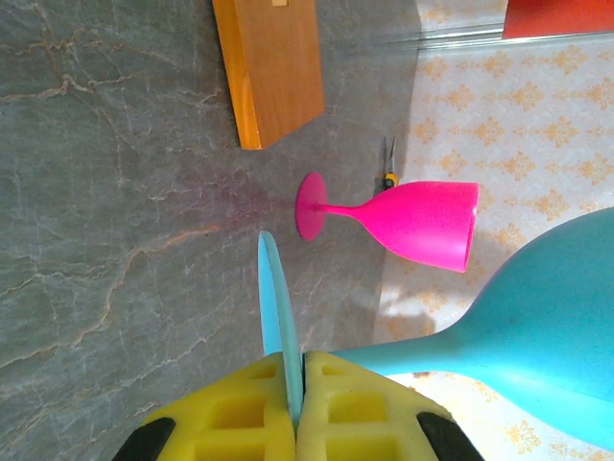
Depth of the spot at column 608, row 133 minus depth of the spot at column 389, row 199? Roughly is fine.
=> 32 centimeters
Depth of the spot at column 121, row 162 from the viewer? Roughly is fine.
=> 20 centimeters
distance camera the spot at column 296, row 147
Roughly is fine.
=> 38 centimeters
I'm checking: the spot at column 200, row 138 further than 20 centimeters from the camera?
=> yes
